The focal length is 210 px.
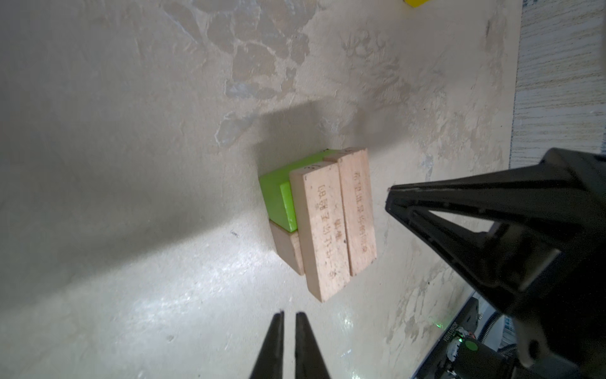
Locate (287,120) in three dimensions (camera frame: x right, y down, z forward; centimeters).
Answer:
(-0.2, -4.0, 14.8)

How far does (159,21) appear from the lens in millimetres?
104

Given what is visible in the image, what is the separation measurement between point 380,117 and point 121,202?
8.01 inches

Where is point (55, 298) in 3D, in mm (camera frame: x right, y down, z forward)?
(-108, 50, 97)

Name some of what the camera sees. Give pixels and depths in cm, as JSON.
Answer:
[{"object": "green brick", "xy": [275, 200], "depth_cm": 13.0}]

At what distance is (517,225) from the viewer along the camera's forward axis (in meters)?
0.097

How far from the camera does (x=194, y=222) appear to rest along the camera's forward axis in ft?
0.407

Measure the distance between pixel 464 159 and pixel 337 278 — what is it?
30.4cm

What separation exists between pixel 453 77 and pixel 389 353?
1.089ft

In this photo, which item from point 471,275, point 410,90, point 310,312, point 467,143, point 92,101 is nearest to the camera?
point 92,101

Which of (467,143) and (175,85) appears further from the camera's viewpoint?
(467,143)

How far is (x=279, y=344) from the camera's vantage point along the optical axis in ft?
0.233

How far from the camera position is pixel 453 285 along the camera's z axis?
1.152 ft

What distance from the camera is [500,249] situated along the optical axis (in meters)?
0.115

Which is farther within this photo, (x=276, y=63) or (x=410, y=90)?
(x=410, y=90)

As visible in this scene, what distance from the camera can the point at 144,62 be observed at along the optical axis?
10.3 centimetres

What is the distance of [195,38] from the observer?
11.2 cm

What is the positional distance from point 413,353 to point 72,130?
426 millimetres
